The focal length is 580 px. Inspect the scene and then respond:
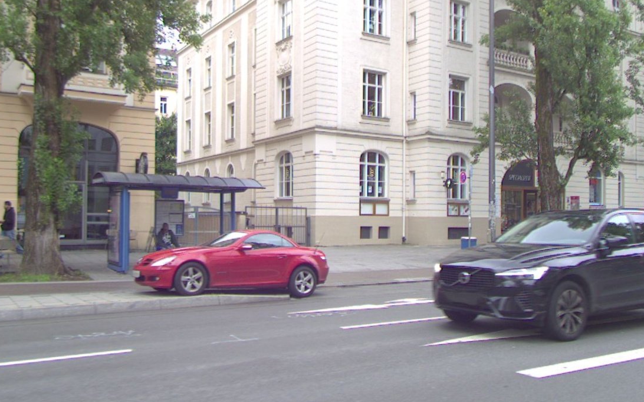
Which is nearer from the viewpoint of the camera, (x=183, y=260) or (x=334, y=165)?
(x=183, y=260)

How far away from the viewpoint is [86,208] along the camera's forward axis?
21861 millimetres

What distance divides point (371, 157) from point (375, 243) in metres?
5.15

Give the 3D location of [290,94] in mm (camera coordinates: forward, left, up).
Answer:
(29350, 1637, 5197)

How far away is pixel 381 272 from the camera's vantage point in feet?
50.9

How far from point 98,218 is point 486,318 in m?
17.8

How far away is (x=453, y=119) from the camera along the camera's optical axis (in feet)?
101

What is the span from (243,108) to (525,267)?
30043 millimetres

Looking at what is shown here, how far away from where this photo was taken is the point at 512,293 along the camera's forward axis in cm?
802

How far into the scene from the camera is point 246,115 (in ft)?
117

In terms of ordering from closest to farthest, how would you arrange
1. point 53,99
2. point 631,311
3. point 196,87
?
point 631,311 < point 53,99 < point 196,87

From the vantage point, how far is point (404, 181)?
30793 mm

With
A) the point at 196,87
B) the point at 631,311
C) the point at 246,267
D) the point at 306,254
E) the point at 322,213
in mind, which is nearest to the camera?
the point at 631,311

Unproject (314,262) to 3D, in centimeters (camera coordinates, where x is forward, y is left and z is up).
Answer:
(1202, 18, -123)

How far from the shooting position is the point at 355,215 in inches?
1137

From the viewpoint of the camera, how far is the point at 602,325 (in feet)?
26.7

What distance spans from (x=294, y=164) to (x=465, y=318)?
2101 cm

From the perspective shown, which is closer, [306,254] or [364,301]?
[364,301]

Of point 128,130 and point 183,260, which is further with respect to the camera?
point 128,130

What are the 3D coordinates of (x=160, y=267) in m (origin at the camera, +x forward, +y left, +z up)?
(10.24, 2.91, -1.16)

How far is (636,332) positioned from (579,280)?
3.10 feet

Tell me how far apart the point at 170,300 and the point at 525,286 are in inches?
228

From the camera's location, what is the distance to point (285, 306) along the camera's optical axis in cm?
966
